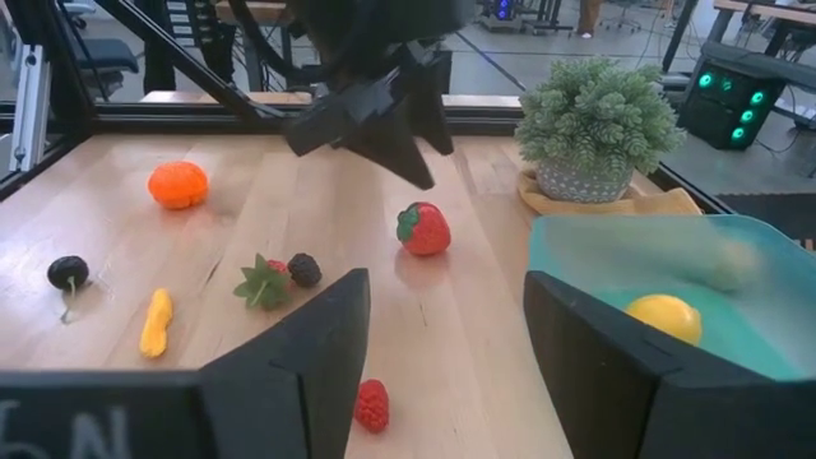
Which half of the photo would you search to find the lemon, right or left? right
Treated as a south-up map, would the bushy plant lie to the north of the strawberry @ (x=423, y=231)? no
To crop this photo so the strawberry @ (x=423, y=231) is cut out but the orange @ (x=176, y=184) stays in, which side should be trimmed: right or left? right
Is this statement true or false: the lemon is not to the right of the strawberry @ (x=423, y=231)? false
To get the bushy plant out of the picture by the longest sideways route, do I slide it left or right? left
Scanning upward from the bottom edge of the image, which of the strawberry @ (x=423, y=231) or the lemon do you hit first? the lemon
